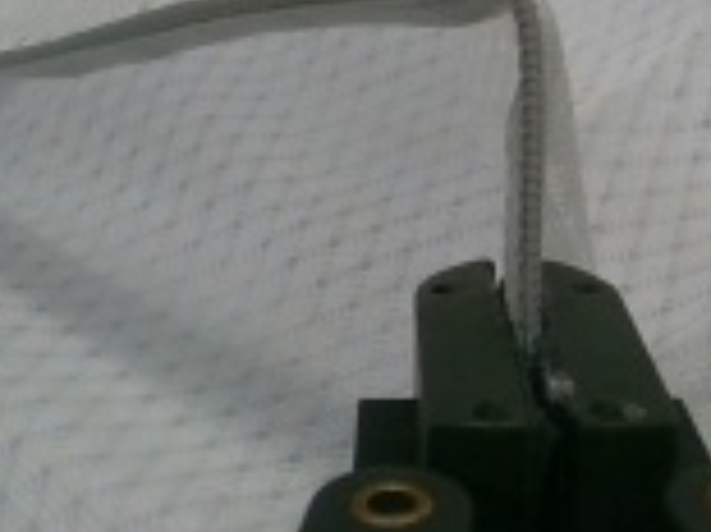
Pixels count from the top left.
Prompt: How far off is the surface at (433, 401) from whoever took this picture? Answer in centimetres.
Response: Around 8.4 cm.

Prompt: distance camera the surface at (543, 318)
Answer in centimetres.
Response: Around 9.8 cm.

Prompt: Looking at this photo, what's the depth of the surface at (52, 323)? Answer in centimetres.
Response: Around 16.6 cm.

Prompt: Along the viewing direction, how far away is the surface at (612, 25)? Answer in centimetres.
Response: Around 19.5 cm.

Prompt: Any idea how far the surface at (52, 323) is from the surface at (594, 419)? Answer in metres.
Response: Around 0.110 m.

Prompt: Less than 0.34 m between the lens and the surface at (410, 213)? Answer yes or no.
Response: Yes.

